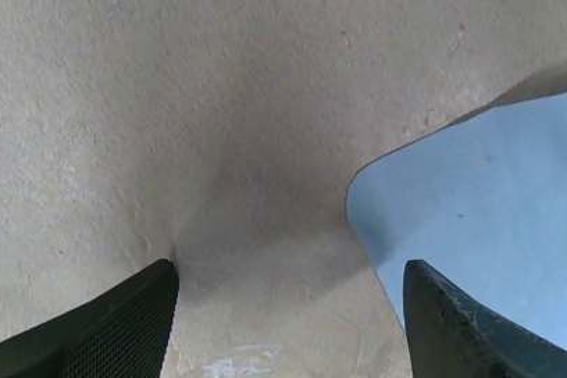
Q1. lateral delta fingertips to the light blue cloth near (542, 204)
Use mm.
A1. That's 75 mm to the right.

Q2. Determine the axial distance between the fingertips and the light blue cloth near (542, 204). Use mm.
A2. About 22 mm along the axis.

